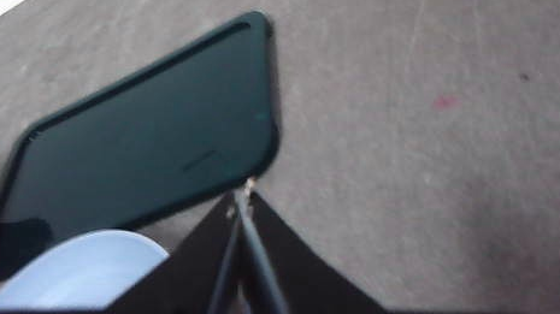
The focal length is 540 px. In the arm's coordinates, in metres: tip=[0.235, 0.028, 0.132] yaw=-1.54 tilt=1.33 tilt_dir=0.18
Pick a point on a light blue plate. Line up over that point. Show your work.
Light blue plate: pixel (90, 270)
Going straight down, the gripper lands: below the image
Offset right in the image: about -0.170 m
Offset up in the image: about 0.118 m
Image right, in the arm's axes = (cos(yaw), sin(yaw)) = (cos(-1.54), sin(-1.54)) = (0.031, -1.000)
Image up, in the arm's axes = (-sin(yaw), cos(yaw)) = (1.000, 0.031)
Move = offset right * image right + offset up * image up = -0.170 * (0.031, -1.000) + 0.118 * (1.000, 0.031) = (0.113, 0.174) m
Goal = tip + move = (0.235, 0.028) + (0.113, 0.174) = (0.348, 0.202) m
Distance to move = sqrt(0.113^2 + 0.174^2) = 0.207 m
Lined up before moving (within 0.02 m)? 0.207 >= 0.02, so no
